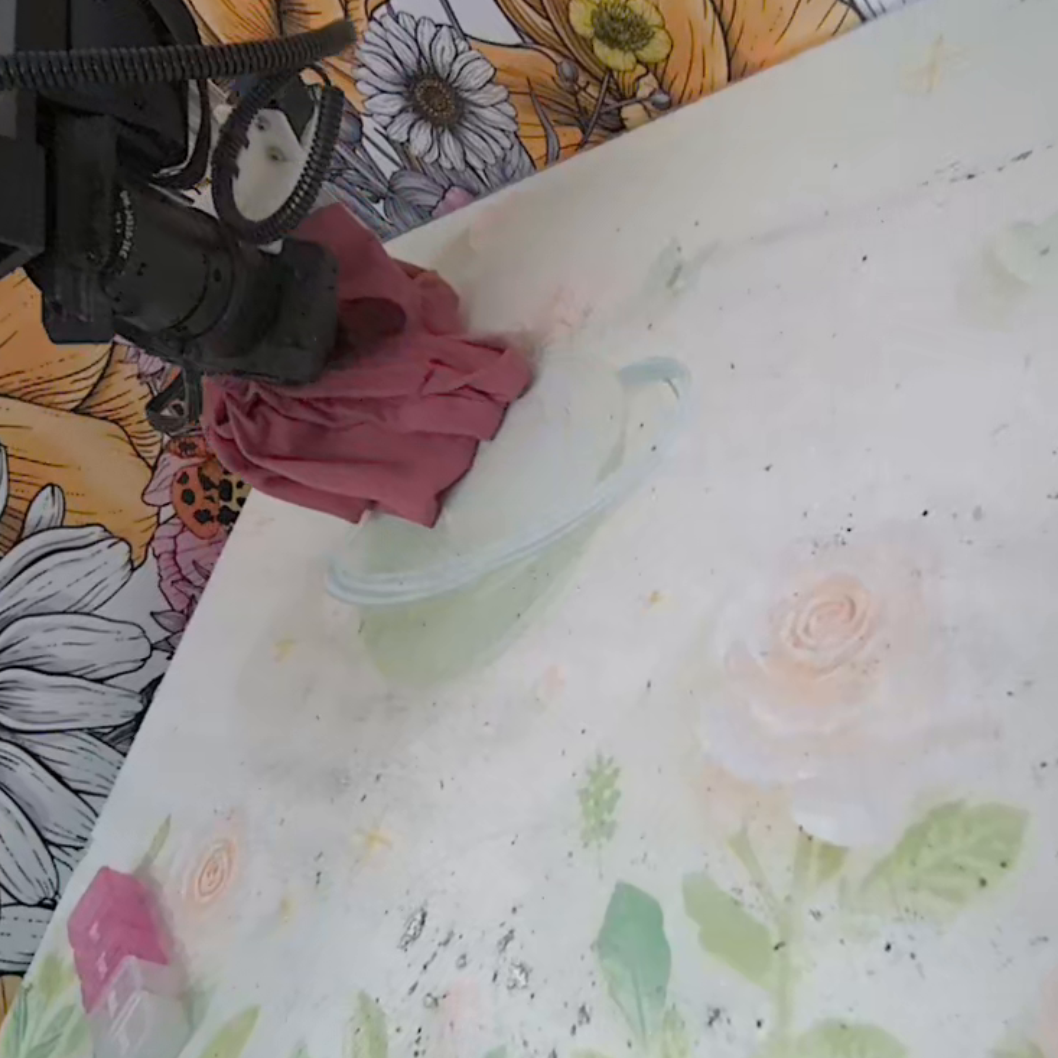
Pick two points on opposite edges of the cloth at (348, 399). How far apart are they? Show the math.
Physical span ≈ 14.6 cm
Edge pixels: (281, 496), (435, 276)
Span in pixels = √((435 − 281)² + (496 − 276)²) = 269 px
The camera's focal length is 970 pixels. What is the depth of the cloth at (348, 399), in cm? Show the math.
Depth = focal length × physical span ÷ span in pixels = 970 × 14.6 ÷ 269 = 52.6 cm
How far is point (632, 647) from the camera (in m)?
0.409
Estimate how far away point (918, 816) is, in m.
0.299
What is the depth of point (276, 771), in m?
0.542
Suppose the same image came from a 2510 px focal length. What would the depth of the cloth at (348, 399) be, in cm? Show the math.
Depth = focal length × physical span ÷ span in pixels = 2510 × 14.6 ÷ 269 = 136.2 cm
